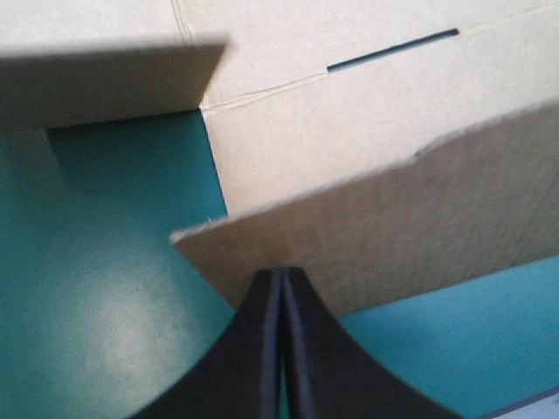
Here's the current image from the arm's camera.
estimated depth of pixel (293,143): 7.5 inches.
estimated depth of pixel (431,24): 7.6 inches.
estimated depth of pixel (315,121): 7.5 inches.
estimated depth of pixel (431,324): 7.0 inches.
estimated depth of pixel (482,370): 6.8 inches.
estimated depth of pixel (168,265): 7.4 inches.
